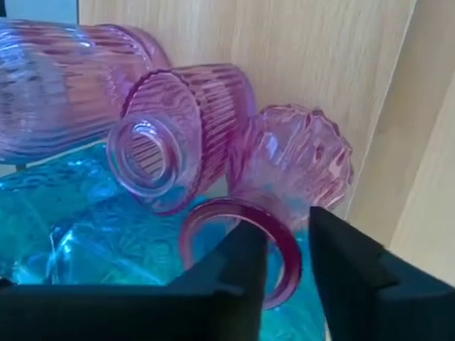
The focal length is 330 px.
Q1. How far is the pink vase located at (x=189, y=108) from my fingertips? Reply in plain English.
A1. The pink vase located at (x=189, y=108) is located 6.0cm from the end effector's fingertips.

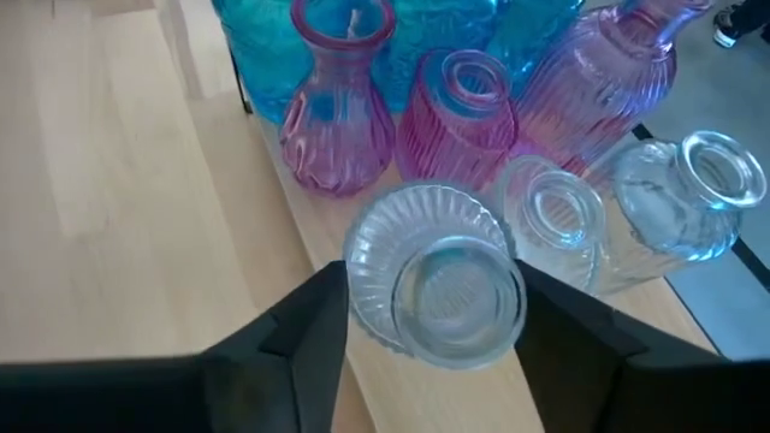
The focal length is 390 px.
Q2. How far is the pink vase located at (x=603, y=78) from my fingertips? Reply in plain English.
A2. The pink vase located at (x=603, y=78) is located 12.7cm from the end effector's fingertips.

